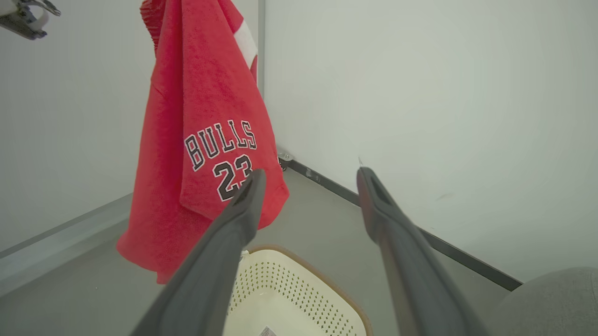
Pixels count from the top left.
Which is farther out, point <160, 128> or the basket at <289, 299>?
The basket at <289, 299>
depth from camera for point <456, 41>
51 cm
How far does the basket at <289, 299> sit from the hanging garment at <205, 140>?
52 cm
